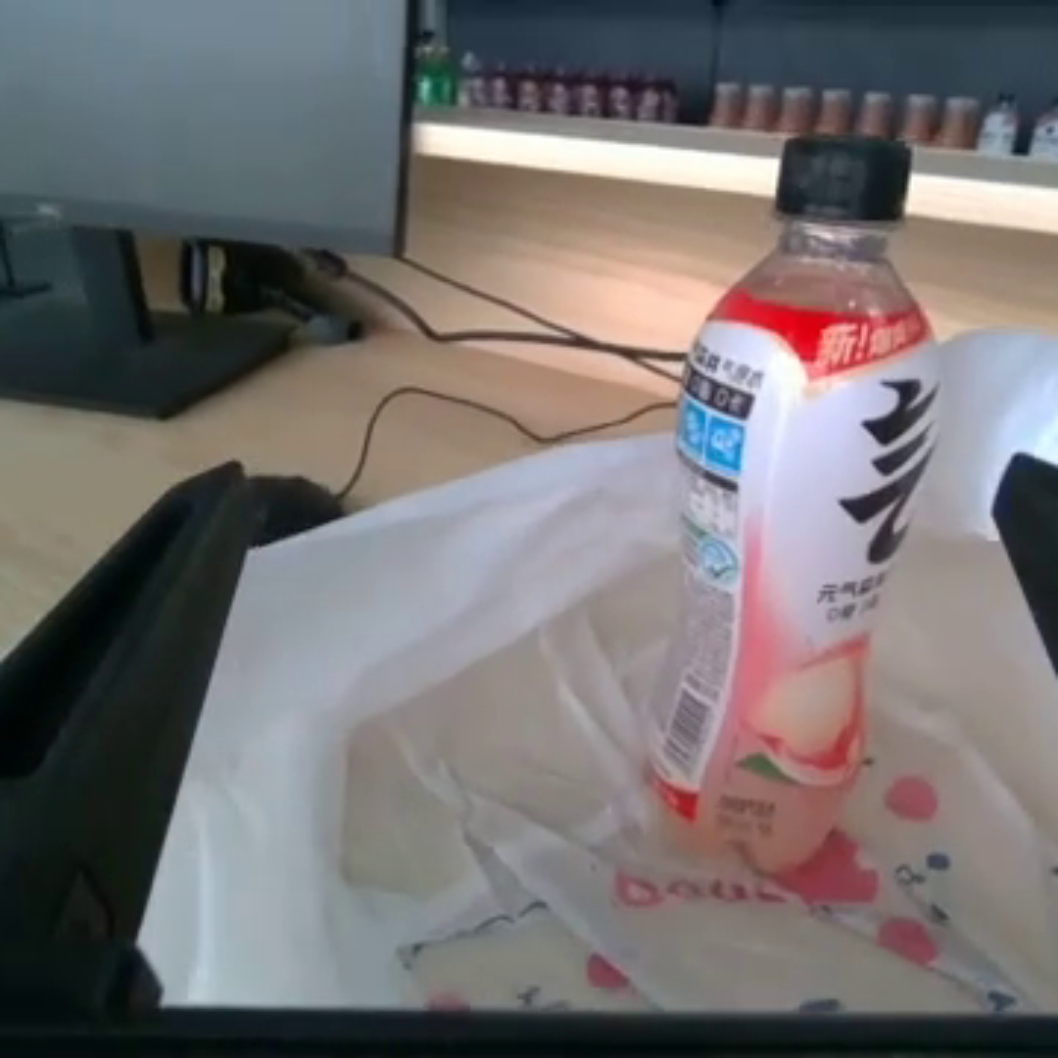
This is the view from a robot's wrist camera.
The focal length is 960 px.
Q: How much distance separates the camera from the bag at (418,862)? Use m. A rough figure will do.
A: approx. 0.29 m
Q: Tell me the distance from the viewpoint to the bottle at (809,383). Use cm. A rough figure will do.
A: approx. 22 cm
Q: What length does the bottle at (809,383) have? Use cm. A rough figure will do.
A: approx. 20 cm
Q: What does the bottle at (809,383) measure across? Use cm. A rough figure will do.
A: approx. 6 cm
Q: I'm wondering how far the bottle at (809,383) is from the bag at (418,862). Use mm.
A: approx. 181 mm
